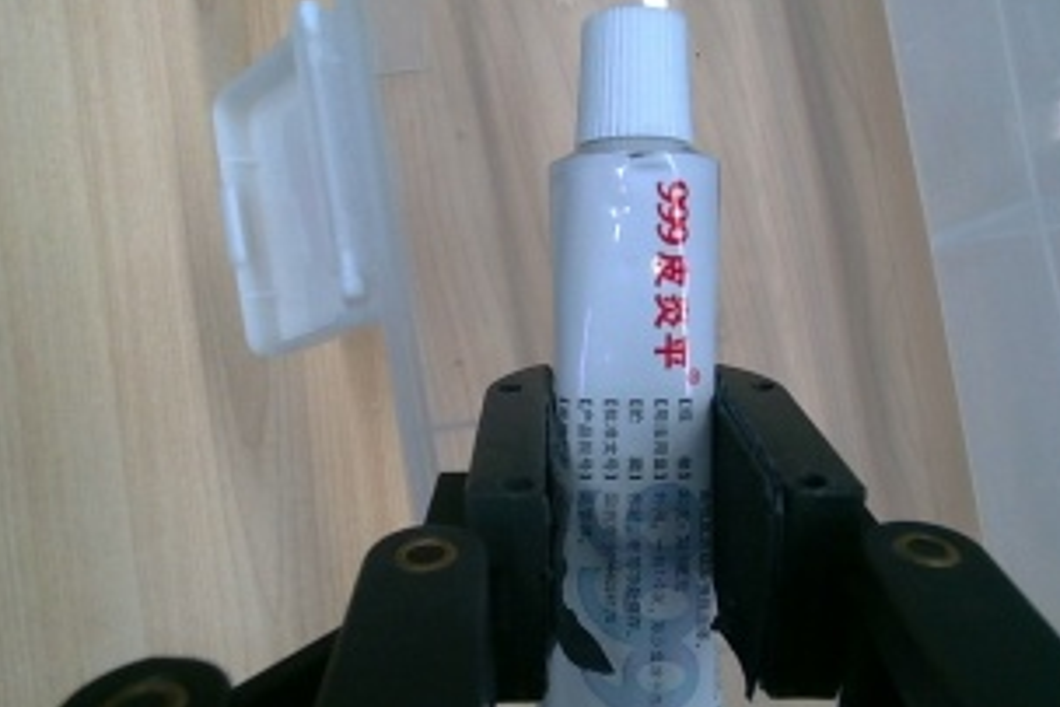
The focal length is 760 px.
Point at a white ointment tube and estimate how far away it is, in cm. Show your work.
Position in the image: (631, 285)
Edges: (557, 399), (711, 399)
Size in the image = 711 - 557 = 154 px
Actual size ≈ 1.9 cm
Distance from the camera = focal length × actual size / size in the image = 760 × 1.9 / 154 = 9.4 cm
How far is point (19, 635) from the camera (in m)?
0.22
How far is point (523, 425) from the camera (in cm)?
9.0
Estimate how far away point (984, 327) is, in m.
0.28
